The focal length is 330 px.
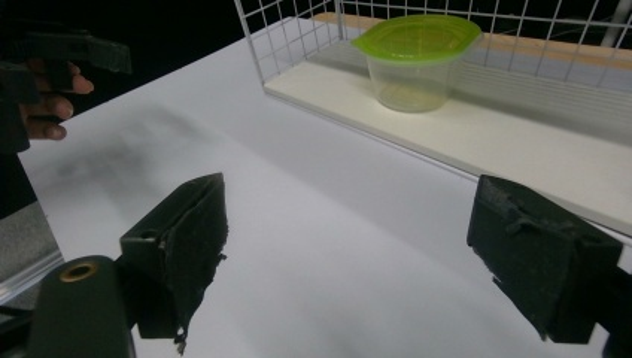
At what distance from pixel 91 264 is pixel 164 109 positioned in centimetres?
42.9

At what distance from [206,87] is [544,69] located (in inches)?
16.55

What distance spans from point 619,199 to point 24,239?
1672 millimetres

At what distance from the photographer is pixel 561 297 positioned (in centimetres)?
6.4

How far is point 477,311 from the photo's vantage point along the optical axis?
7.35 inches

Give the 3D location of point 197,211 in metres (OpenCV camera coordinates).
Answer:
(-0.028, 0.008, 0.076)

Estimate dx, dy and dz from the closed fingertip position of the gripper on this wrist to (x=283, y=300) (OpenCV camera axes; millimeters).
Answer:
(-29, 73, 99)

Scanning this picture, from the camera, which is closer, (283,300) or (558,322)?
(558,322)

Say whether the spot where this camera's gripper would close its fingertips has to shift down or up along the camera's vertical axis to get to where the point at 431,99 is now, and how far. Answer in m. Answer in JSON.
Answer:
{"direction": "up", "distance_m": 0.080}

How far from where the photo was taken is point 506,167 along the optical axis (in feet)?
0.80

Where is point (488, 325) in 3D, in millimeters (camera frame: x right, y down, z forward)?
(97, 82, 180)

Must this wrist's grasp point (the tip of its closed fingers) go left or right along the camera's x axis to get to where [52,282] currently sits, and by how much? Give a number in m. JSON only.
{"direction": "left", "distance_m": 0.056}

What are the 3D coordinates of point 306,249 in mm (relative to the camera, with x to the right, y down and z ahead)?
(-7, 52, 238)

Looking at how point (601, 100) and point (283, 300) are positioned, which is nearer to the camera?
point (283, 300)

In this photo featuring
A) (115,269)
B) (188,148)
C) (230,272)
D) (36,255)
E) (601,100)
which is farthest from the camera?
(36,255)

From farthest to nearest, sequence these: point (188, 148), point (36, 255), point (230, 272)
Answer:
1. point (36, 255)
2. point (188, 148)
3. point (230, 272)

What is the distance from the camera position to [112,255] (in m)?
0.27

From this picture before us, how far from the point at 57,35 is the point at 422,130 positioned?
33.0 cm

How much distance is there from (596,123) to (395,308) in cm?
22.8

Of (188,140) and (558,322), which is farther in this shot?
(188,140)

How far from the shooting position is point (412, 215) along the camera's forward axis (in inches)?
9.63

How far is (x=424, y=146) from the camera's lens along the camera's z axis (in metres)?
0.28

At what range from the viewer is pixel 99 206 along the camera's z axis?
1.030ft

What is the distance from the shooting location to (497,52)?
1.263 feet

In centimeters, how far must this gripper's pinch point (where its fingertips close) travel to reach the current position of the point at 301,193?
17.1

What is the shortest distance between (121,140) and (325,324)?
34.6 centimetres

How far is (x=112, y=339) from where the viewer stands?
0.05 m
